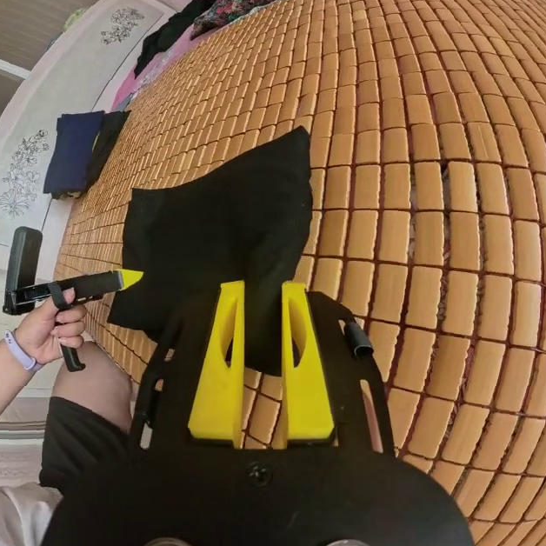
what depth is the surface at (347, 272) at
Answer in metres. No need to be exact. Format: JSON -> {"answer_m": 0.17}
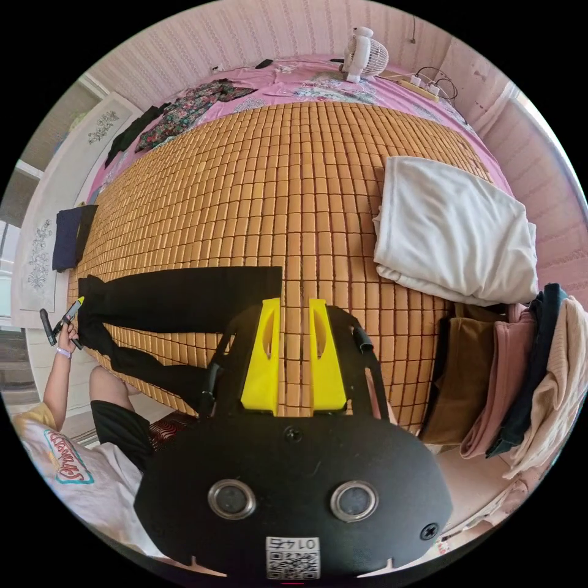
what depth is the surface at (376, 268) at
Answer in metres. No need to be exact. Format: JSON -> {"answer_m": 0.23}
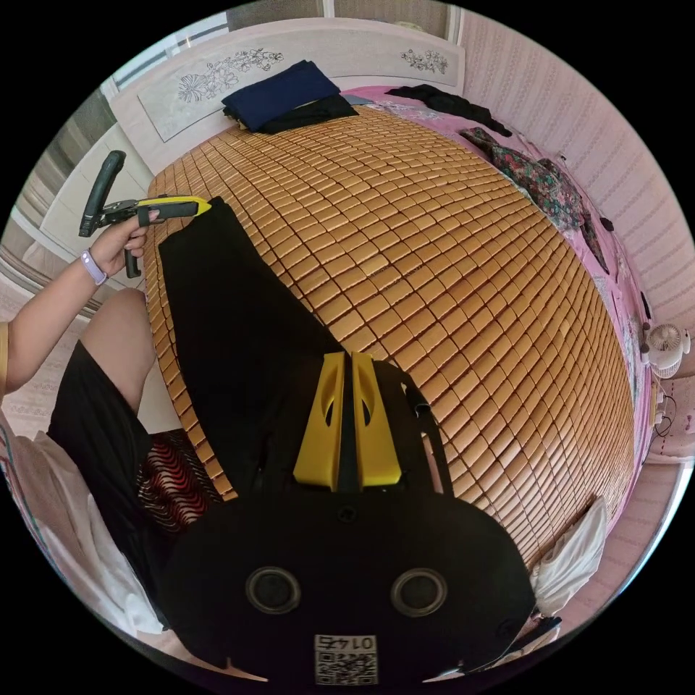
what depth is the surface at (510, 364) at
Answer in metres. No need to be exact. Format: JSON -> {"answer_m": 0.22}
